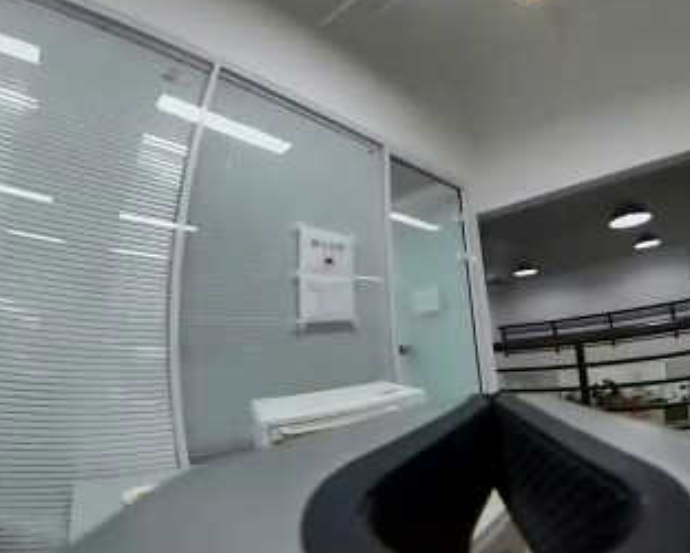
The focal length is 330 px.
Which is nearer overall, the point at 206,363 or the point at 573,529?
the point at 573,529

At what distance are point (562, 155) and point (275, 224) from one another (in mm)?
2081

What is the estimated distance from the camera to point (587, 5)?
163.4 cm

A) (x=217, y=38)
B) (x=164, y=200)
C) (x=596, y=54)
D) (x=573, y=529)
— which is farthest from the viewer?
(x=596, y=54)

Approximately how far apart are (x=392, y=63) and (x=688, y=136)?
7.269 feet

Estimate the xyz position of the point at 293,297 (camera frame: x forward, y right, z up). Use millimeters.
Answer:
(1559, -231, -93)

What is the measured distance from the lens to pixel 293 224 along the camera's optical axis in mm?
1614

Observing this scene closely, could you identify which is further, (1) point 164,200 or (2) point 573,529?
(1) point 164,200

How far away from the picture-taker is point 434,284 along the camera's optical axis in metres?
2.26

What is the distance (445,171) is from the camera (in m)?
2.42

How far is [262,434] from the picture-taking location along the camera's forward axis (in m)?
0.74

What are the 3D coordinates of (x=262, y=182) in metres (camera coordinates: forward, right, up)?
(1.538, -0.386, 0.411)

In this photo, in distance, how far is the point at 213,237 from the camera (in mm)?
1387

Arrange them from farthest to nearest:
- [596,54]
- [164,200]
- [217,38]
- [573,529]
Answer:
[596,54], [217,38], [164,200], [573,529]

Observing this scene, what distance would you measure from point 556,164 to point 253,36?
86.60 inches

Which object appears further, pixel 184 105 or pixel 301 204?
pixel 301 204

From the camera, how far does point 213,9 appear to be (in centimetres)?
140.9

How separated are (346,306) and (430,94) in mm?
1924

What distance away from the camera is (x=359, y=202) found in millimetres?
1877

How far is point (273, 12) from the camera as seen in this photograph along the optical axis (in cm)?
161.5

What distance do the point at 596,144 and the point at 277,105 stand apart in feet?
7.03

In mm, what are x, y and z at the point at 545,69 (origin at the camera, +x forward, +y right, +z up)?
(2109, 1566, 1770)

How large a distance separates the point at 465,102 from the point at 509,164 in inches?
34.85
